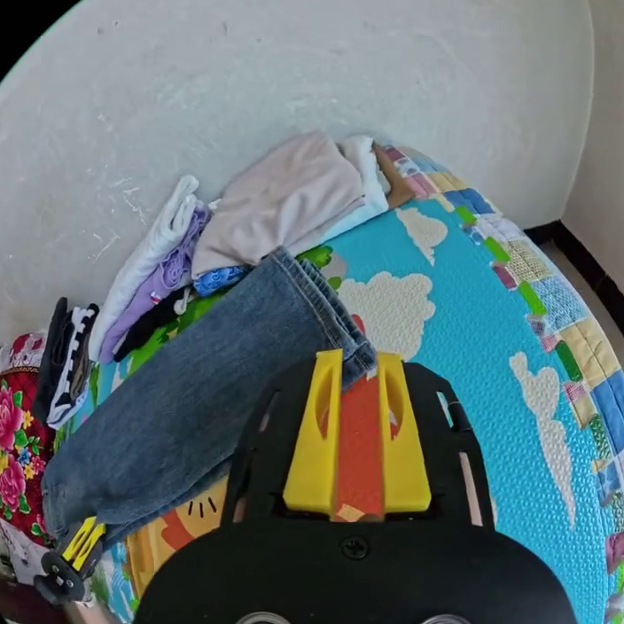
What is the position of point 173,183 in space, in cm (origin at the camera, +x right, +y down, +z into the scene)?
(-43.5, -40.2, 67.7)

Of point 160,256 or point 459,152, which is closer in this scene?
point 160,256

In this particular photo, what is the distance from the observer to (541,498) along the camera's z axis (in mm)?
121

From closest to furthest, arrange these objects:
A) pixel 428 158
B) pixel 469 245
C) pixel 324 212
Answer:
pixel 469 245 → pixel 324 212 → pixel 428 158

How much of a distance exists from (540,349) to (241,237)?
0.48 meters

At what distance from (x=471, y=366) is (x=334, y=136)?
0.71m

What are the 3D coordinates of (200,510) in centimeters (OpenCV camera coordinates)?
(-17.9, 27.4, 27.4)

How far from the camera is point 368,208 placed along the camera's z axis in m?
0.42

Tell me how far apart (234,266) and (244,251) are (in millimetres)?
65

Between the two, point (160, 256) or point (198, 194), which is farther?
point (198, 194)

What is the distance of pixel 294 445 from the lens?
0.228 feet

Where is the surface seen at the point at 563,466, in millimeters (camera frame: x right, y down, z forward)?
(240, 141, 125)

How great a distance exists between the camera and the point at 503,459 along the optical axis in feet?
0.53

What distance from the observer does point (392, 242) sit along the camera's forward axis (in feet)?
1.29

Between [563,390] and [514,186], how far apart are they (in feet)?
3.59

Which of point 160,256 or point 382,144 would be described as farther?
point 382,144

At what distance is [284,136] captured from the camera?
25.02 inches

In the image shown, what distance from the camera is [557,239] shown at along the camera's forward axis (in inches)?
39.46

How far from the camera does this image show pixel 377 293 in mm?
347

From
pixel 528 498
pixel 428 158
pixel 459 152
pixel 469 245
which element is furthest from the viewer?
pixel 459 152

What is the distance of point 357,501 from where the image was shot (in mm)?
209

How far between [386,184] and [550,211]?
119.6 cm

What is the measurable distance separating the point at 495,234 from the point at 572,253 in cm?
131.5
